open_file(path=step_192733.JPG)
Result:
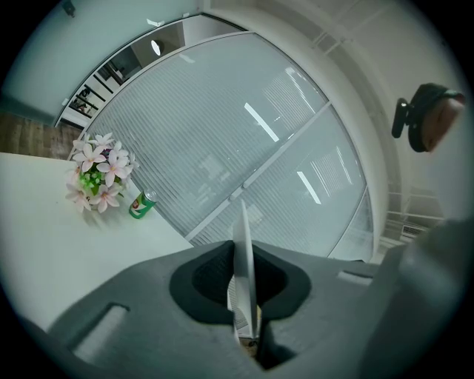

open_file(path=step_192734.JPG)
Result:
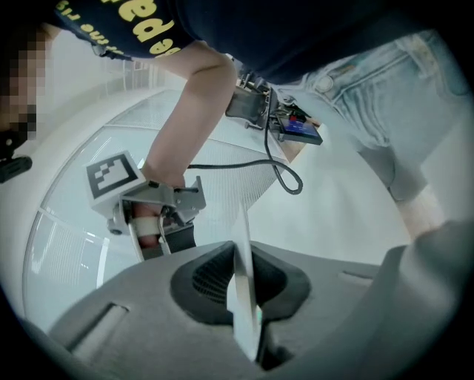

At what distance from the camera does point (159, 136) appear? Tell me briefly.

About 0.133 m.

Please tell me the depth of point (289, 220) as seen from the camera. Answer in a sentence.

The camera is 0.368 m from point (289, 220).

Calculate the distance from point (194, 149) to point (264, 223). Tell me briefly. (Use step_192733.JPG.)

About 0.593 m, straight-line.

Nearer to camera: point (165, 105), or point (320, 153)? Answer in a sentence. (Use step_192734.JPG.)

It looks like point (320, 153) is nearer.

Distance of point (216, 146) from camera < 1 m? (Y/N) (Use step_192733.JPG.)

Y

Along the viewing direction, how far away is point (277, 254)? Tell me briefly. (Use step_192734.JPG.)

Looks like 0.073 m.

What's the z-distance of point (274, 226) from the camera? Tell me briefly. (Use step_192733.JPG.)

Approximately 0.675 m.

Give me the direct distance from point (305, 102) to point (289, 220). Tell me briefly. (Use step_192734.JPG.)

Around 0.357 m, point to point.

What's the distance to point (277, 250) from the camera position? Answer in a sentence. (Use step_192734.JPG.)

It's roughly 0.082 m from the lens.

